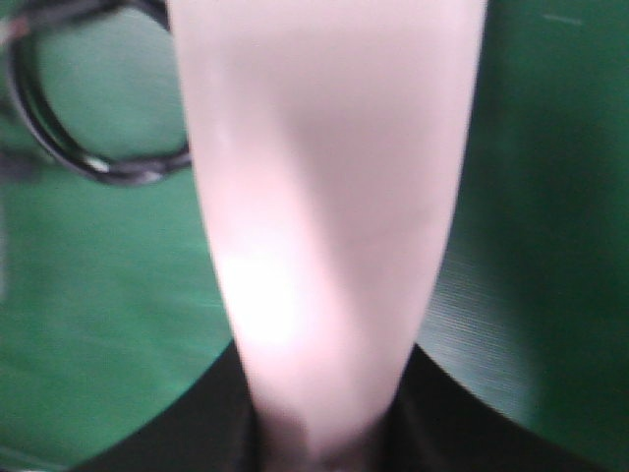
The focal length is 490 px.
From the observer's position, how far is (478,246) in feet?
0.53

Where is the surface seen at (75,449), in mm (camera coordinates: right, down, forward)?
(-108, 103, 219)

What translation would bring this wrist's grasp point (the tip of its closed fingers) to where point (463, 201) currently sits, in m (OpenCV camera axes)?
(0.051, -0.037, 0.048)

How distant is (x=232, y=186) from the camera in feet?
0.25

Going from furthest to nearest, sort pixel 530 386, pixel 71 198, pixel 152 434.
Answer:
pixel 71 198, pixel 530 386, pixel 152 434

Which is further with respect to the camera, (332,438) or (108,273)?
(108,273)

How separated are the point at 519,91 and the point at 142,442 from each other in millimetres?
127

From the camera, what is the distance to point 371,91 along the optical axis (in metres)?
0.07

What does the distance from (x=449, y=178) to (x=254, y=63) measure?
0.121 ft

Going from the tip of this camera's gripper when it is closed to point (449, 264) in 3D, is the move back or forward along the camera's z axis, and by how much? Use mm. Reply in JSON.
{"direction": "forward", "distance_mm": 55}

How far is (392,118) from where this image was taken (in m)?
0.07

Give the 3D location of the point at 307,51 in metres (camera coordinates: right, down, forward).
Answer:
(-0.001, -0.023, 0.067)

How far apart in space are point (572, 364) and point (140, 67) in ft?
0.60

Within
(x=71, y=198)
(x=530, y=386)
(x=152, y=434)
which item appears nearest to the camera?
(x=152, y=434)

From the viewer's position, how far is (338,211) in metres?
0.07

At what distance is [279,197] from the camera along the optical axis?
0.07 meters

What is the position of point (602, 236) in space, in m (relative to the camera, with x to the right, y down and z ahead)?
(0.085, 0.005, 0.146)

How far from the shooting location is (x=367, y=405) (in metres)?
0.08

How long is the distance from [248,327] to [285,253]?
0.01 metres

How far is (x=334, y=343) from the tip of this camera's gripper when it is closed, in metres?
0.02

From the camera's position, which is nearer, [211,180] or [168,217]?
[211,180]

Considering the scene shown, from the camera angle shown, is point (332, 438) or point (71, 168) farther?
point (71, 168)

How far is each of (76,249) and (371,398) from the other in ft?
0.53

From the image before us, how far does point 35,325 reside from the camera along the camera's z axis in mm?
208

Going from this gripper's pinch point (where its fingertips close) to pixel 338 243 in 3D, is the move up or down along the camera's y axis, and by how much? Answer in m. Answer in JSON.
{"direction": "up", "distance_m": 0.026}

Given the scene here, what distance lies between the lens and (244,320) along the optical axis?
0.08 m

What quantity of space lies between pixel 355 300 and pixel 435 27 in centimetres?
4.3
